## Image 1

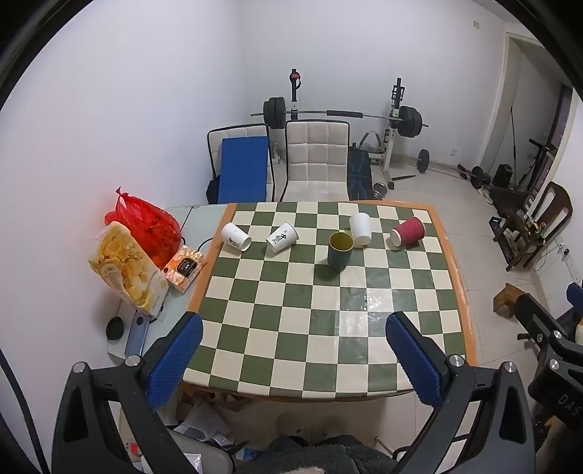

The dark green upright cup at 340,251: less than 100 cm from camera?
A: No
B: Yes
B
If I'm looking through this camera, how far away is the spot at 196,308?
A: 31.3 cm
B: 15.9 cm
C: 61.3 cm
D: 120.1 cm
C
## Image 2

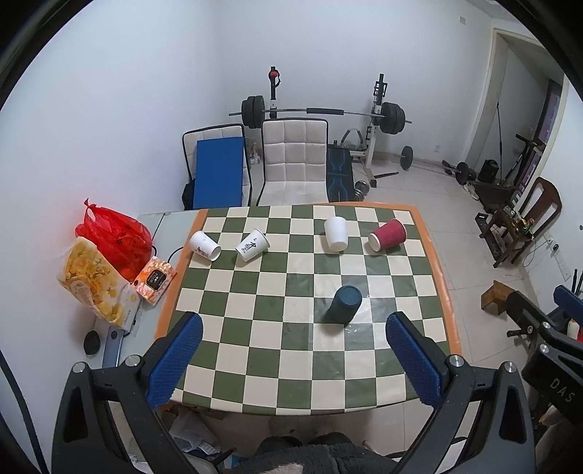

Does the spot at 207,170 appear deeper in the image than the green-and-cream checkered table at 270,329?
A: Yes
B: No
A
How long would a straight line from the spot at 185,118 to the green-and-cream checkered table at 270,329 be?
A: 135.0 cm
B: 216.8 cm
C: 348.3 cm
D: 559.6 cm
A
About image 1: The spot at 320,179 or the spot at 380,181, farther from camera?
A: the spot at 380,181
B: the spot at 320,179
A
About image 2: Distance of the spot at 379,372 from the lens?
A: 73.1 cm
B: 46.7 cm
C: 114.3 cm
B
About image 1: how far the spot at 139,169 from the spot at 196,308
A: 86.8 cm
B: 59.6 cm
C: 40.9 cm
B
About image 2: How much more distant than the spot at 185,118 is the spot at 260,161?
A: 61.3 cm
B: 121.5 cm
B
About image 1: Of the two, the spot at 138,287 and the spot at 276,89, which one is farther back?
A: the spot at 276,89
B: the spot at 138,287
A
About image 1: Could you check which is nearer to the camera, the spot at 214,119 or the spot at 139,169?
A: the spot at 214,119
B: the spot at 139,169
B
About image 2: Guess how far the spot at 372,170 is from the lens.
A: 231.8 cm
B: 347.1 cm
A
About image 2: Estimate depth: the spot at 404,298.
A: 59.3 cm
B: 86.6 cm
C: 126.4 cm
A
